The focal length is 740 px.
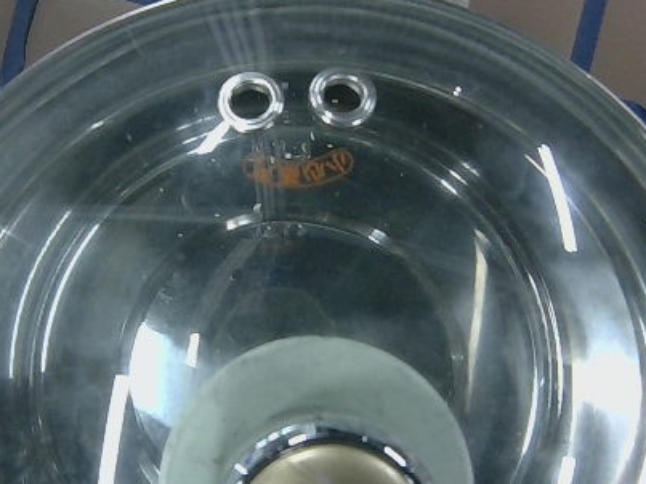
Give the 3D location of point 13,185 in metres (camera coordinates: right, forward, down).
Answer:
(-0.080, 0.188, -0.015)

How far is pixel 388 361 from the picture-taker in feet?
0.540

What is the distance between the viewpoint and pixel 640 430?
0.679ft

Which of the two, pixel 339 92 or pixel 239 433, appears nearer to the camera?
pixel 239 433

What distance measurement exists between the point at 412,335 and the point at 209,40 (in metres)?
0.099

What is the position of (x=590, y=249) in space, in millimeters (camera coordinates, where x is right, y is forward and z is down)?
(72, 204, 2)

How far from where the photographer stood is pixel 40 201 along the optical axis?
0.193 m

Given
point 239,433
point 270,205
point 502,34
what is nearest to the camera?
point 239,433

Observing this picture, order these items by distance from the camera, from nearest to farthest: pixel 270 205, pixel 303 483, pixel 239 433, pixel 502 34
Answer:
pixel 303 483, pixel 239 433, pixel 502 34, pixel 270 205

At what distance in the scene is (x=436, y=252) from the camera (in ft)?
0.705

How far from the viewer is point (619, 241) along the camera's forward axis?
20.1 cm

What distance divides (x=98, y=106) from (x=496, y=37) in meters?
0.102

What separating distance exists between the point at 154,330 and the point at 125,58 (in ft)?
0.247

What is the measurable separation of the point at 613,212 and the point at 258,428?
0.110 meters

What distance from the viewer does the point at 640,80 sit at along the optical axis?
1.127 ft

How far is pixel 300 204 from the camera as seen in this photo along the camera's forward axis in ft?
0.693

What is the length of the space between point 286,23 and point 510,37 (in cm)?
5.6

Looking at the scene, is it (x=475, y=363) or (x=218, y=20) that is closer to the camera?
(x=218, y=20)

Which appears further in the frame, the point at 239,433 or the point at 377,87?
the point at 377,87

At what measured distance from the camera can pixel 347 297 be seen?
0.696 ft

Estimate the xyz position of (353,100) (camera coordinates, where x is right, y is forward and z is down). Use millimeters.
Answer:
(8, 201, -38)

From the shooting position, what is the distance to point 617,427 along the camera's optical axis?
20.9 centimetres

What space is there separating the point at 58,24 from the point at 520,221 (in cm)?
21.8
